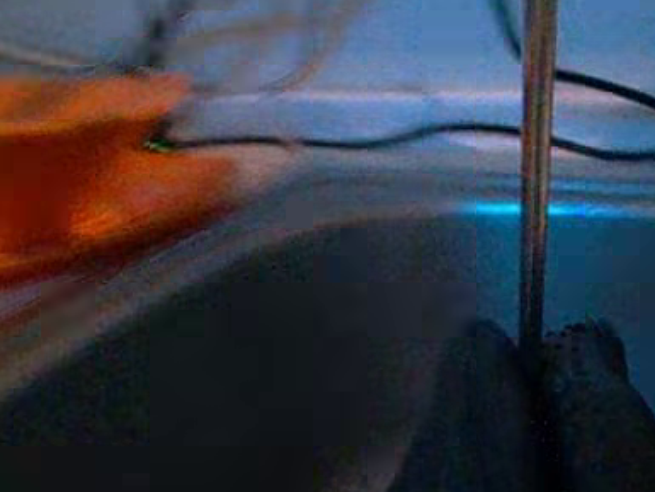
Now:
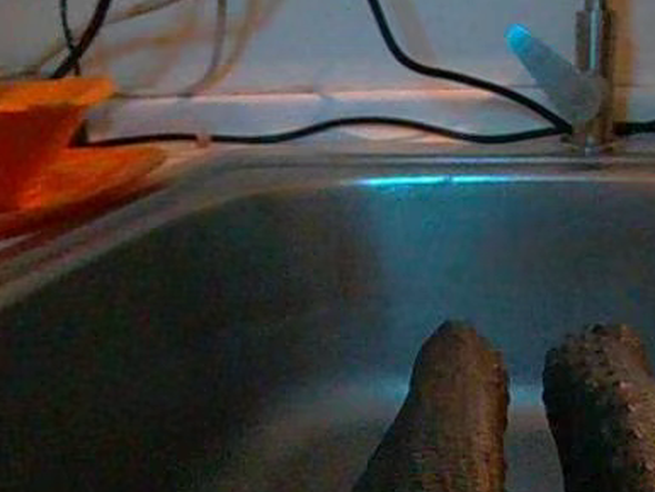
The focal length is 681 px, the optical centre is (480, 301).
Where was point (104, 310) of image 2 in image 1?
[147, 376]
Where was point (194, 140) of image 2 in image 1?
[281, 145]
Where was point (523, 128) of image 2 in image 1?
out of view
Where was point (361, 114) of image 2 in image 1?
[471, 120]
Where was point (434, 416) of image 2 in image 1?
on the gripper
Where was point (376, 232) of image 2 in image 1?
[480, 269]
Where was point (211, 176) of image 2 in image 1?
[292, 194]
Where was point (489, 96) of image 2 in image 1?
[623, 103]
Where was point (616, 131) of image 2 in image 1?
out of view
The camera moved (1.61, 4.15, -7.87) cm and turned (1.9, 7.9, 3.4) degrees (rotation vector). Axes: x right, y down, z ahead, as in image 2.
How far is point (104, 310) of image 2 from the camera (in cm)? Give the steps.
Same point in image 1: (147, 376)
Lens distortion: small
With the camera's turn undone = (147, 376) rotated by (-1.9, -7.9, -3.4) degrees = (26, 430)
Disparity in y = 430 - 310 = 120 px
Pixels from centre = 430 - 301 = 129 px
Depth = (focal length * move down - pixels from centre * move ahead) / disparity = (681 * 4.15 - 129 * (-7.87)) / 120 = (2826.15 - (-1015.23)) / 120 = 3841.38 / 120 = 32.0 cm
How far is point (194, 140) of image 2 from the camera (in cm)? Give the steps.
Same point in image 1: (281, 145)
Lens distortion: small
With the camera's turn undone = (281, 145) rotated by (-1.9, -7.9, -3.4) degrees = (167, 176)
Disparity in y = 176 - 140 = 36 px
Pixels from centre = 176 - 301 = -125 px
Depth = (focal length * move down - pixels from centre * move ahead) / disparity = (681 * 4.15 - (-125) * (-7.87)) / 36 = (2826.15 - 983.75) / 36 = 1842.4 / 36 = 51.2 cm
